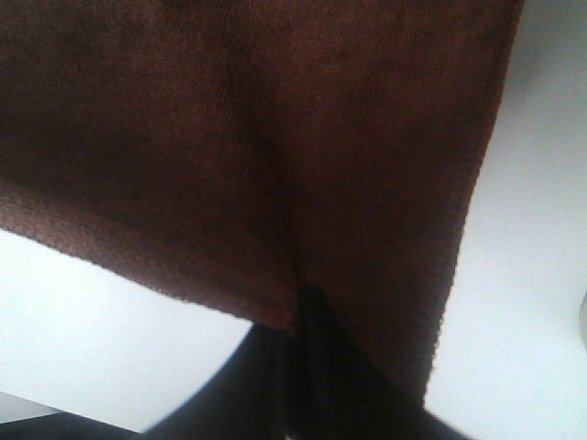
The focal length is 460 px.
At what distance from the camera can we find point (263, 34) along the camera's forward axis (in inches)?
5.86

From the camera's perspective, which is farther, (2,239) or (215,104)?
(2,239)

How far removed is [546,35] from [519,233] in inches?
2.80

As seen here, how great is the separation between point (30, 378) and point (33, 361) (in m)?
0.01

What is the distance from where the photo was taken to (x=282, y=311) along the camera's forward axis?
3.99 inches

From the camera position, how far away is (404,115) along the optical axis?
148 mm

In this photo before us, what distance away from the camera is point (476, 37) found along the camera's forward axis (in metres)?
0.14

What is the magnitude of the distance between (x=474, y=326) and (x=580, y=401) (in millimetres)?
64

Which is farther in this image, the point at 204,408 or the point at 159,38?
the point at 159,38

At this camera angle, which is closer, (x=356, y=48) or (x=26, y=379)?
(x=356, y=48)

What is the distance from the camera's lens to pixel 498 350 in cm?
20.3

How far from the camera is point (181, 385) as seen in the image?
245 millimetres

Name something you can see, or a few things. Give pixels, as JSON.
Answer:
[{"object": "towel", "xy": [258, 137]}]

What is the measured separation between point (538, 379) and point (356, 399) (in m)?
0.18

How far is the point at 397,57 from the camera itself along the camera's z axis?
0.15m

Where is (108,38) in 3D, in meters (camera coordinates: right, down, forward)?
(-0.060, -0.054, 0.151)

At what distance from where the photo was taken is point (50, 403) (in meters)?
0.27

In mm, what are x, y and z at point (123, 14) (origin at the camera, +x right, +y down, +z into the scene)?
(-55, -61, 150)
